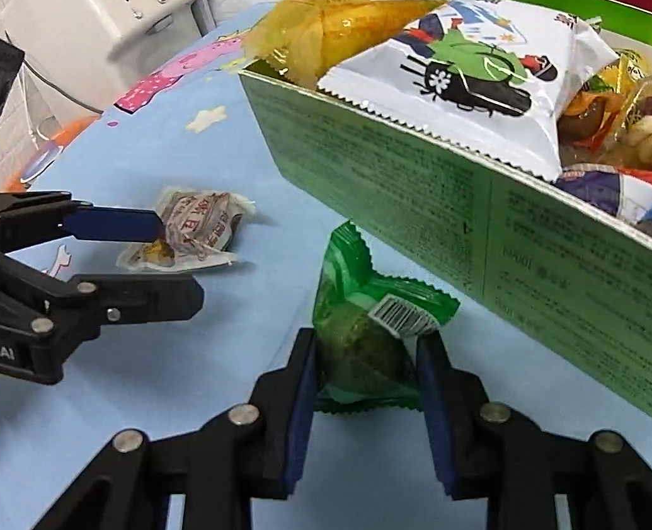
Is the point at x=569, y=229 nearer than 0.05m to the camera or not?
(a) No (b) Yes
a
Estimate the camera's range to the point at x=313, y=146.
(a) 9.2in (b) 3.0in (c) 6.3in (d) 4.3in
c
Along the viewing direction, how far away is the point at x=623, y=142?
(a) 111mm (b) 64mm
a
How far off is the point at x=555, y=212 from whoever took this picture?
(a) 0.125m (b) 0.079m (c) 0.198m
b
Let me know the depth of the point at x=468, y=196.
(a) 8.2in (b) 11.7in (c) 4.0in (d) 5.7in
c
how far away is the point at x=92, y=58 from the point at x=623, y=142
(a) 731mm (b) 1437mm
a
